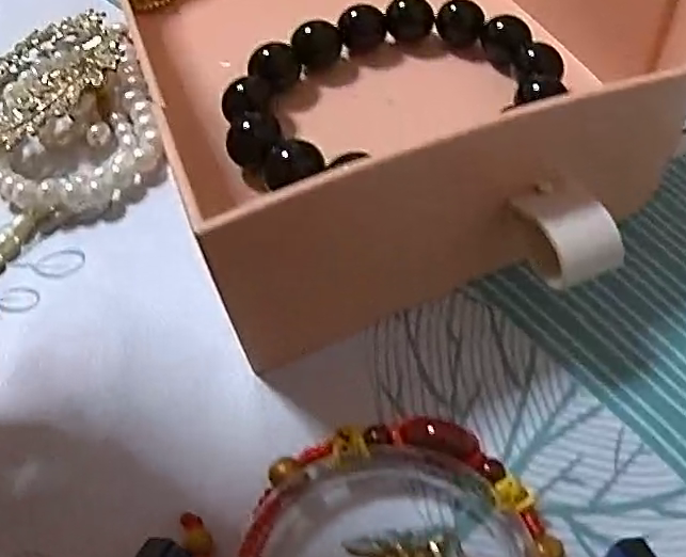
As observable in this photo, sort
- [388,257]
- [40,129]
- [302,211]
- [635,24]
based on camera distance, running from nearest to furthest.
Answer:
[302,211], [388,257], [635,24], [40,129]

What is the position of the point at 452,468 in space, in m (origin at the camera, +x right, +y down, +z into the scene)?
(0.021, 0.037, 0.122)

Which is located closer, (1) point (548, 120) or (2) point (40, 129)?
(1) point (548, 120)

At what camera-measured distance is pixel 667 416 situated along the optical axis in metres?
0.127

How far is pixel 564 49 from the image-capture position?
0.193 meters

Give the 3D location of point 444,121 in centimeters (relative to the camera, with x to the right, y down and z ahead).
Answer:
(2.7, -4.4, 17.6)

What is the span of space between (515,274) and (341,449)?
0.194ft

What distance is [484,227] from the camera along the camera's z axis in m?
0.131

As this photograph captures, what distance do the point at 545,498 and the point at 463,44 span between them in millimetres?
136

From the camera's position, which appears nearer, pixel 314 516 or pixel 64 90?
pixel 314 516

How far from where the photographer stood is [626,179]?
0.141 m

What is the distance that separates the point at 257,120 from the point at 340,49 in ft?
0.139

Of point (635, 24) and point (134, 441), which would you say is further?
point (635, 24)

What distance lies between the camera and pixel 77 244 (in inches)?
6.45

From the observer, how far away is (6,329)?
15.1cm

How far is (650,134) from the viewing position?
130 millimetres

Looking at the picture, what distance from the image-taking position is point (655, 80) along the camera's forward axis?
11.5 cm

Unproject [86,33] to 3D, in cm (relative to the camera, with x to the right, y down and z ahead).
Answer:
(-8.9, -8.7, 20.5)

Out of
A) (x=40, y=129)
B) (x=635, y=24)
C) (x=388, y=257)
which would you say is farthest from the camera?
(x=40, y=129)

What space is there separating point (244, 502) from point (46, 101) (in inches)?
5.54

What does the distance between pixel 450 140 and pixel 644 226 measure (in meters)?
0.078

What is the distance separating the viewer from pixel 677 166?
6.58 inches
